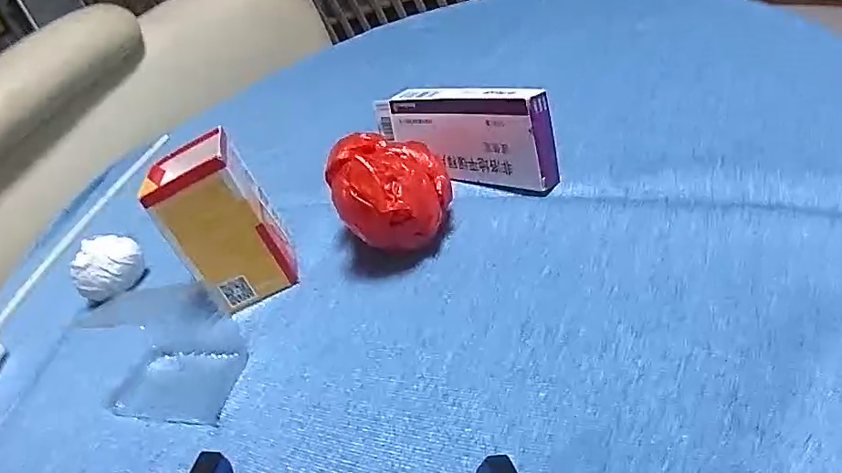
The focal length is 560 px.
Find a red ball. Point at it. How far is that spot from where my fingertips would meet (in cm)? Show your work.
Where the fingertips would meet: at (351, 470), depth ≈ 12.9 cm
Red ball: at (390, 189), depth ≈ 23.5 cm
Ahead = object depth − fingertip depth = 23.5 − 12.9 = 10.6 cm
Right of the fingertips ≈ 1.7 cm
Down from the fingertips ≈ -9.0 cm
Distance = √(ahead² + right² + down²) = √(10.6² + 1.7² + (-9.0)²) = 14.0 cm
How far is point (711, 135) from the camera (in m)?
0.23
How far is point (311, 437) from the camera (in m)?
0.21
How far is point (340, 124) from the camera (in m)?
0.45
